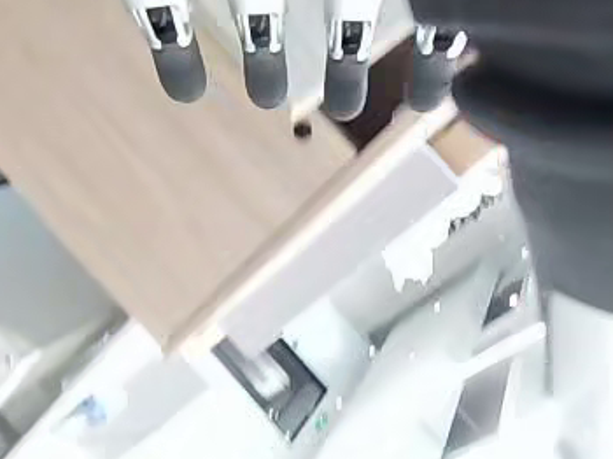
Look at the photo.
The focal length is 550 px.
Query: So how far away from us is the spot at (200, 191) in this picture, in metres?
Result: Roughly 0.552 m.
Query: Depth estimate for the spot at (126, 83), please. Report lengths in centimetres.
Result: Roughly 54.4 cm.
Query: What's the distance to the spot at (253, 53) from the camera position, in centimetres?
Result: Roughly 16.5 cm.
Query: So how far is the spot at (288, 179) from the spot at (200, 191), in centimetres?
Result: Roughly 10.1 cm.
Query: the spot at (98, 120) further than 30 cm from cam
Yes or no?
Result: Yes.
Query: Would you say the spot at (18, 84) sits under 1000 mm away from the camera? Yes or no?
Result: Yes.
